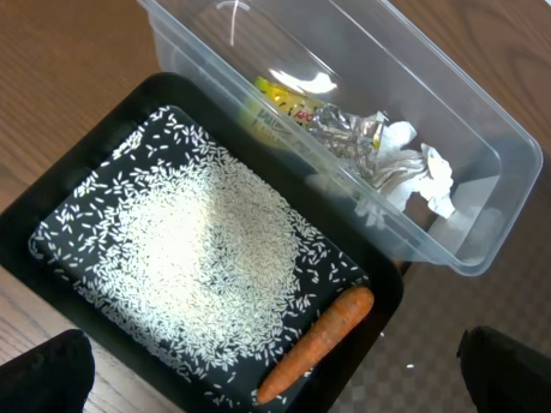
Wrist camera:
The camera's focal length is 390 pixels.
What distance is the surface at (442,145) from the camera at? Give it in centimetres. 37.1 cm
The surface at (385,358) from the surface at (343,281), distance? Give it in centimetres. 7.9 cm
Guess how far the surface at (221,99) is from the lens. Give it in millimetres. 295 mm
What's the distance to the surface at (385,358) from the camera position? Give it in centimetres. 34.8 cm
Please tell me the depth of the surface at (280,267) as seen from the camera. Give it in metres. 0.338 m
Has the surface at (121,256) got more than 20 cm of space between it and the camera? yep
